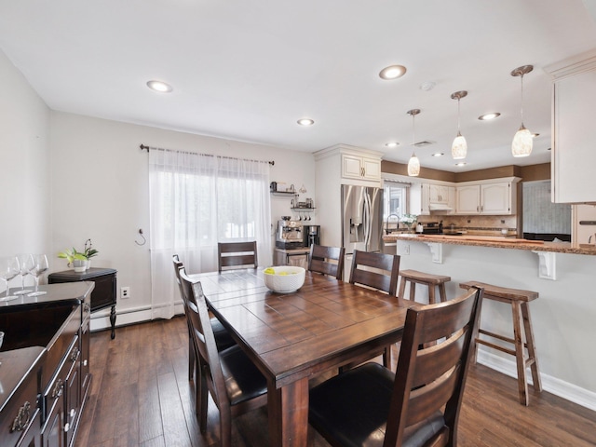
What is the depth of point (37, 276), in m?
1.597
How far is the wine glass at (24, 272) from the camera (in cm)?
152.4
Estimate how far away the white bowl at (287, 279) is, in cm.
167.8
